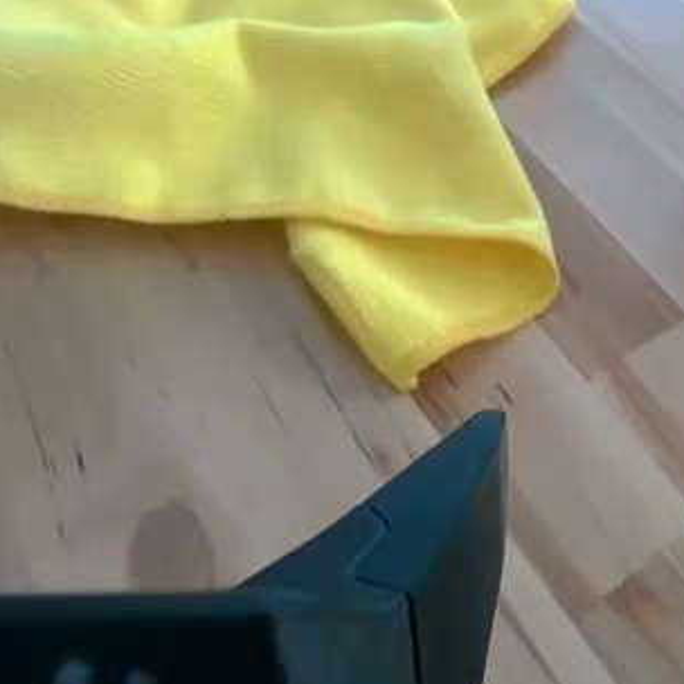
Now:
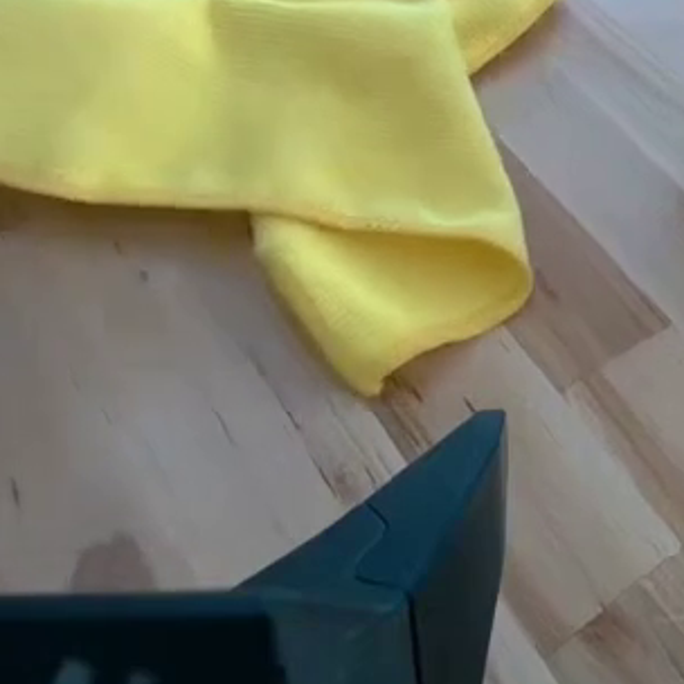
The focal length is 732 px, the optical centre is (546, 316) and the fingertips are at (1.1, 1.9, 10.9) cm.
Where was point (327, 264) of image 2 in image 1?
[363, 266]
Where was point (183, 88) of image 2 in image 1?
[217, 112]
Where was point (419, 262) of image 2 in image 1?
[453, 263]
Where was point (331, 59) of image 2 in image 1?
[356, 79]
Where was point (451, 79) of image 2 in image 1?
[470, 94]
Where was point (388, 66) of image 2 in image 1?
[410, 83]
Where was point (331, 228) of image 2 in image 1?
[368, 233]
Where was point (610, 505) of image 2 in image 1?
[634, 482]
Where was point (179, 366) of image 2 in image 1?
[227, 355]
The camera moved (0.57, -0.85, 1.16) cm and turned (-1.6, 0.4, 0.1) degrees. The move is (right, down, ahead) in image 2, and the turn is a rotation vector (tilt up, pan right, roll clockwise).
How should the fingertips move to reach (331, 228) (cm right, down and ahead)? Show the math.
Same point in image 1: (368, 233)
Lens distortion: small
With the camera's turn undone = (368, 233) rotated by (1.6, -0.4, -0.1) degrees = (362, 212)
Shift in x = 362 - 331 = 31 px
Pixels from centre = 362 - 546 = -184 px
Depth = (focal length * move right - pixels from centre * move ahead) / shift = (732 * 0.57 - (-184) * 1.16) / 31 = (417.24 - (-213.44)) / 31 = 630.68 / 31 = 20.3 cm
Right of the camera = (x - centre x) * depth / focal length = (331 - 546) * 20.3 / 732 = -6.0 cm
Down from the camera = (y - centre y) * depth / focal length = (228 - 316) * 20.3 / 732 = -2.4 cm
From the fingertips = (right, down, depth) - fingertips = (-6.0, -2.4, 20.3) - (1.1, 1.9, 10.9) = (-7.1, -4.3, 9.4) cm
Between the fingers? no
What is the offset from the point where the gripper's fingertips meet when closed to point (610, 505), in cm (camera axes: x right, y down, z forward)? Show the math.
Same point in image 1: (634, 482)
Lens distortion: small
With the camera's turn undone = (634, 482) rotated by (1.6, -0.4, -0.1) degrees = (629, 460)
Shift in y = 460 - 505 = -45 px
Pixels from centre = 460 - 316 = 144 px
Depth = (focal length * move down - pixels from centre * move ahead) / shift = (732 * (-0.85) - 144 * 1.16) / (-45) = (-622.2 - 167.04) / (-45) = -789.24 / (-45) = 17.5 cm
Right of the camera = (x - centre x) * depth / focal length = (610 - 546) * 17.5 / 732 = 1.5 cm
Down from the camera = (y - centre y) * depth / focal length = (505 - 316) * 17.5 / 732 = 4.5 cm
From the fingertips = (right, down, depth) - fingertips = (1.5, 4.5, 17.5) - (1.1, 1.9, 10.9) = (0.4, 2.6, 6.6) cm
Between the fingers? no
